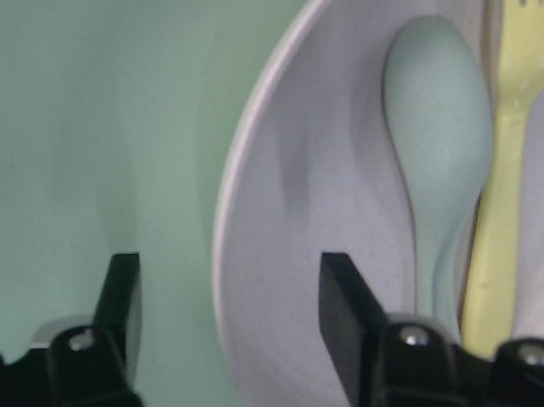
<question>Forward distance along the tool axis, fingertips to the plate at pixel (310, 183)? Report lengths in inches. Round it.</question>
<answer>1 inch.</answer>
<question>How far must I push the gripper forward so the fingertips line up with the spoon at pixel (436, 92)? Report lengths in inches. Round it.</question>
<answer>Around 1 inch to go.</answer>
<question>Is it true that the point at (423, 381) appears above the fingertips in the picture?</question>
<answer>Nope.</answer>
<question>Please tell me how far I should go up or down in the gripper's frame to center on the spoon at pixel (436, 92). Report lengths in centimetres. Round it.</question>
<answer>Move the gripper 5 centimetres up.</answer>
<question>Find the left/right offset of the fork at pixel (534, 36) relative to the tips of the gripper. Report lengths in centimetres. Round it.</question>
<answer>From here, 9 centimetres to the right.</answer>
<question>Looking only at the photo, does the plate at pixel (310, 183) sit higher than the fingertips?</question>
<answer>Yep.</answer>
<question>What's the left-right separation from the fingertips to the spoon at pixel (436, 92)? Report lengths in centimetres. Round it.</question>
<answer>My estimate is 6 centimetres to the right.</answer>
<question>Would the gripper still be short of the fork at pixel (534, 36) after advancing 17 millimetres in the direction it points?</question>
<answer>Yep</answer>
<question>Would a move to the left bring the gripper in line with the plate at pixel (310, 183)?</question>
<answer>Nope</answer>
